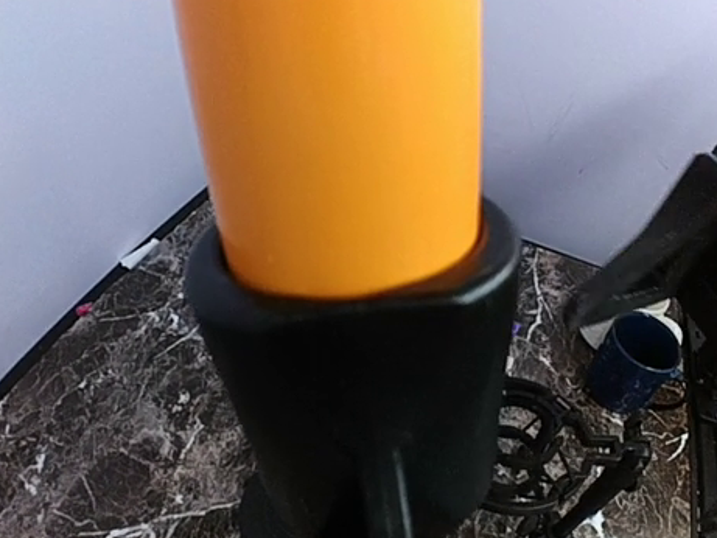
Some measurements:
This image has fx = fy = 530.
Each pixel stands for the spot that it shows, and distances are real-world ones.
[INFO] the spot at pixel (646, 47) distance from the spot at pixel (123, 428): 77.3 cm
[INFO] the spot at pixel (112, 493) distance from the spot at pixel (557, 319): 54.6 cm
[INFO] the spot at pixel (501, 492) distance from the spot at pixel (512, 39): 61.2 cm
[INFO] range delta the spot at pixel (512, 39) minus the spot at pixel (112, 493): 26.8 cm
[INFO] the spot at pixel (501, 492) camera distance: 28.1 cm
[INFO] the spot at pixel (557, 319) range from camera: 64.8 cm
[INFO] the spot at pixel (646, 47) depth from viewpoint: 60.6 cm
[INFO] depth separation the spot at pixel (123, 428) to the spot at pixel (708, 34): 9.7 cm
